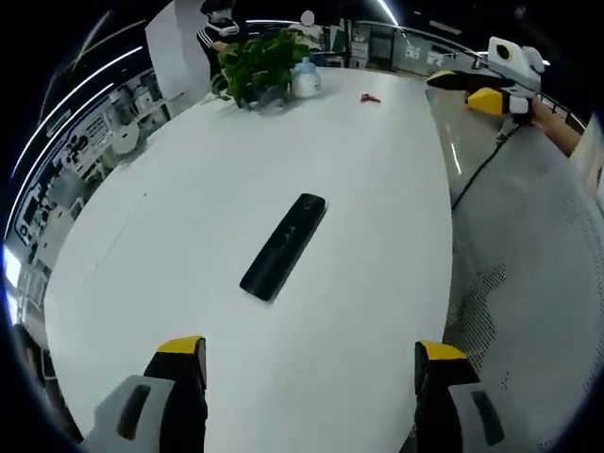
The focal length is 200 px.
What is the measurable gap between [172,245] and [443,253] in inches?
15.40

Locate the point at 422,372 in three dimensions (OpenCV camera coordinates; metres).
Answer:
(0.050, 0.059, 0.066)

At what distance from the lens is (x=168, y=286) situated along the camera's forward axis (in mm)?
218

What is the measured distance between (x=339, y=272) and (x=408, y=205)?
5.94 inches

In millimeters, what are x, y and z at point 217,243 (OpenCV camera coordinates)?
(-130, 0, 251)

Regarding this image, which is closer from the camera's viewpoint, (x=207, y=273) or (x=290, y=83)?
(x=207, y=273)

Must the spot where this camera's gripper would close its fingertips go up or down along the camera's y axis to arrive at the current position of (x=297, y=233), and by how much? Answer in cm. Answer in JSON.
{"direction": "up", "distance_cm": 6.1}

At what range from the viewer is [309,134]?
0.392 metres

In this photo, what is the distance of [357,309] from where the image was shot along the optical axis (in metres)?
0.197

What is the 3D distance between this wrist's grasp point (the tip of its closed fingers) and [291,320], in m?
0.079

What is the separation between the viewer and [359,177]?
0.998 ft

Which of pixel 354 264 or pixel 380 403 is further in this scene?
pixel 354 264

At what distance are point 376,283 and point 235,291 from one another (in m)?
0.160

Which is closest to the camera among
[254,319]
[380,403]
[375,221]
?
[380,403]

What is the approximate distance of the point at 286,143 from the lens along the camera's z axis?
0.375 meters

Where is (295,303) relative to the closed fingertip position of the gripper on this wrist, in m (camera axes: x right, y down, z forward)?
(-0.015, 0.014, 0.080)

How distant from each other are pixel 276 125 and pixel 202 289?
16.47 inches

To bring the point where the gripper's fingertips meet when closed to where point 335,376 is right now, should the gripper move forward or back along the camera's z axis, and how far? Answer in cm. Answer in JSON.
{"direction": "forward", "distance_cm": 3.6}

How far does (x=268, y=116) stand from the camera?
474 mm

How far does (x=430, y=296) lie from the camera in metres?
0.194

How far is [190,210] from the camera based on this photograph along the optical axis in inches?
11.40

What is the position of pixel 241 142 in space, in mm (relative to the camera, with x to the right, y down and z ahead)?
(-167, -234, 399)

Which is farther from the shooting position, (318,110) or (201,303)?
(318,110)

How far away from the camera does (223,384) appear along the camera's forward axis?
0.508ft

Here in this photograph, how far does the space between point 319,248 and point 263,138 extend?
0.314m

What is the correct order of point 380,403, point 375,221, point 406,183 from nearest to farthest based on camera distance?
1. point 380,403
2. point 375,221
3. point 406,183

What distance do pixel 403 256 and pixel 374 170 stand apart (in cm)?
16.6
